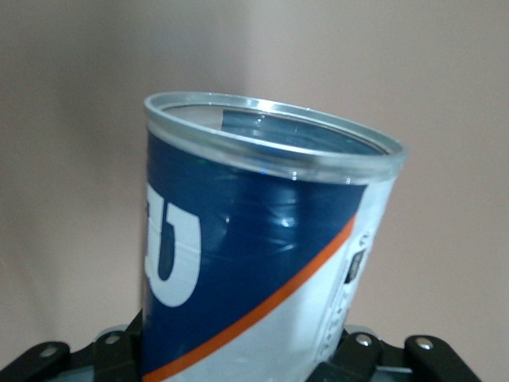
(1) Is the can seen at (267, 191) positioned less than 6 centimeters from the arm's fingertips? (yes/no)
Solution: no
